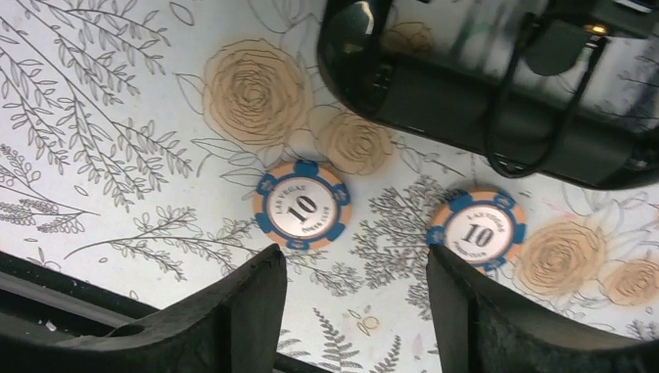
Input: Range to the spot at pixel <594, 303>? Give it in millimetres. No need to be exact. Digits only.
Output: 191
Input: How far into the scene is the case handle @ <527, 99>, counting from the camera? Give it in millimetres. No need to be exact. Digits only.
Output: 134
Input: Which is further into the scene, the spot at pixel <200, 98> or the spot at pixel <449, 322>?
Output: spot at pixel <200, 98>
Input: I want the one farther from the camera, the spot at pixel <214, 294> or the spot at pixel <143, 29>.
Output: spot at pixel <143, 29>
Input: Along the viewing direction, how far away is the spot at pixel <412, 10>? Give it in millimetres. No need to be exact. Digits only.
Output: 144
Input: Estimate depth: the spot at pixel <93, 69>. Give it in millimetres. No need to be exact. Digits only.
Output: 158
